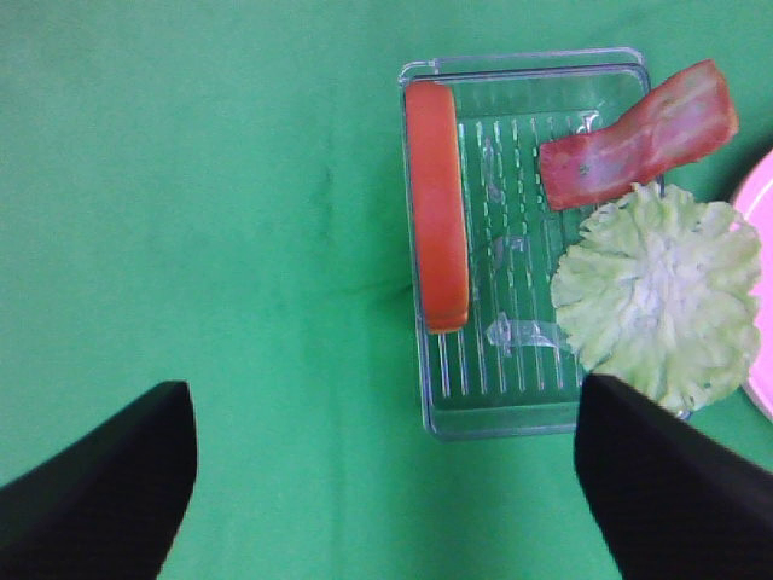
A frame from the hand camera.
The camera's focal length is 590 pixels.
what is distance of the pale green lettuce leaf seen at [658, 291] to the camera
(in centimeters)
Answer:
~31.1 centimeters
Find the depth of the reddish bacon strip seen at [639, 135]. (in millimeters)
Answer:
~321 millimeters
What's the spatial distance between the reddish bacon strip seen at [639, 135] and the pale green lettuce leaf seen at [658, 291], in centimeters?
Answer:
~8.4 centimeters
